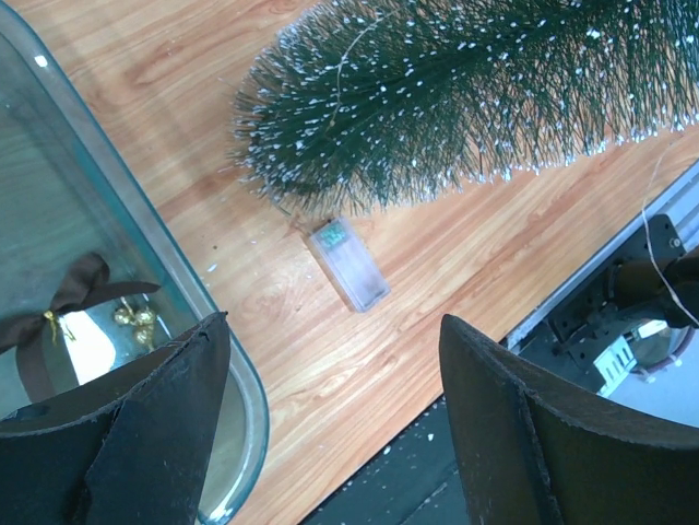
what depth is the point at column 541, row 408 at 7.8 centimeters
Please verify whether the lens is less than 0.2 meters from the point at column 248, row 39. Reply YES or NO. NO
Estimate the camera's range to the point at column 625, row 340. 51.6 centimeters
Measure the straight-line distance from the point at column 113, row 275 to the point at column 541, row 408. 32.5 centimeters
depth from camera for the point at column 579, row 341 48.3 centimeters
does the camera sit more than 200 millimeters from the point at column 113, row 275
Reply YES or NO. YES
